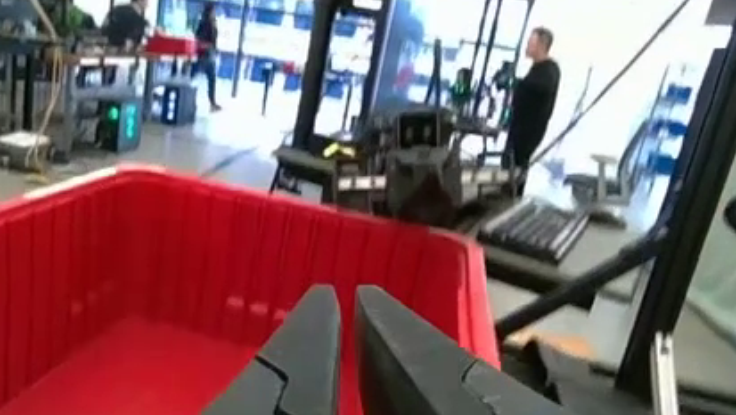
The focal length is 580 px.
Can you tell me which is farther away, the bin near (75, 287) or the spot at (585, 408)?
The spot at (585, 408)
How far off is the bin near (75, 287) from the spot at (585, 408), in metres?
0.597 m
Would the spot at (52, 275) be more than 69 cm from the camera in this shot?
No
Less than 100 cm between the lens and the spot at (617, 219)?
No
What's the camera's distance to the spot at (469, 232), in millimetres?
1207 mm
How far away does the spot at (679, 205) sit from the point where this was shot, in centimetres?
75.9 cm
